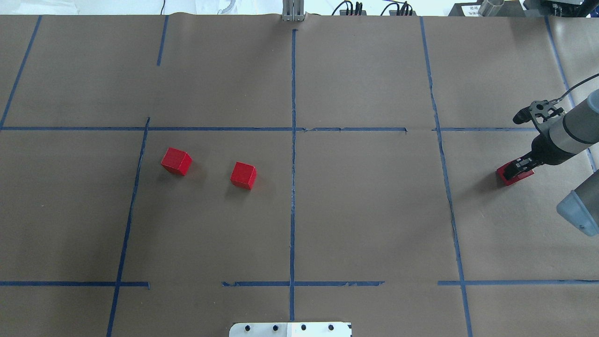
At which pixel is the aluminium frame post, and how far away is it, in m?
(293, 10), 0.993 m
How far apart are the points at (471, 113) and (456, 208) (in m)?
0.288
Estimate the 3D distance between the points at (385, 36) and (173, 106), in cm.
67.1
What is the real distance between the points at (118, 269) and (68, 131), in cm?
41.6
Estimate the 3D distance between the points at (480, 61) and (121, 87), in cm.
105.6
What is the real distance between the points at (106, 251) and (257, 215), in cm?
36.4
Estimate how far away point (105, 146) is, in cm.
87.6
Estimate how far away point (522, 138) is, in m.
0.893
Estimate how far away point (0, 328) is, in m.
0.712
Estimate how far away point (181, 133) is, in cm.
89.1
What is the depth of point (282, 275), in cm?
76.3
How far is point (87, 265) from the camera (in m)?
0.764
